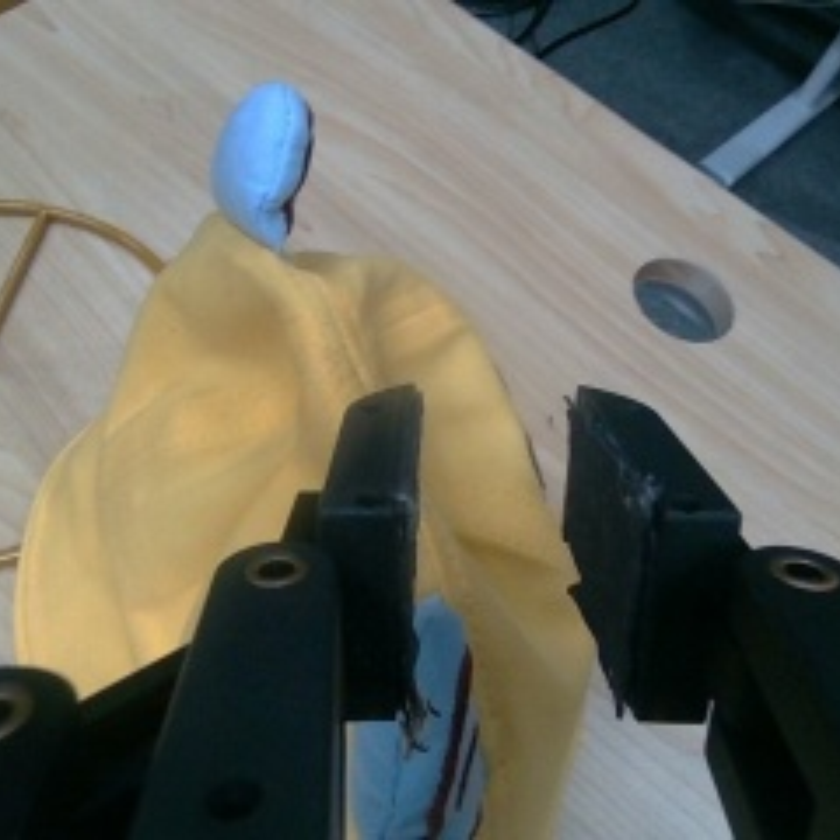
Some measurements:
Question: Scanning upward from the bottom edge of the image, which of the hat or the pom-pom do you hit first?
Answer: The hat.

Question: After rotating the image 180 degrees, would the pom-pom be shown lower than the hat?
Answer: Yes.

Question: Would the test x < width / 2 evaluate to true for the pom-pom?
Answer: Yes.

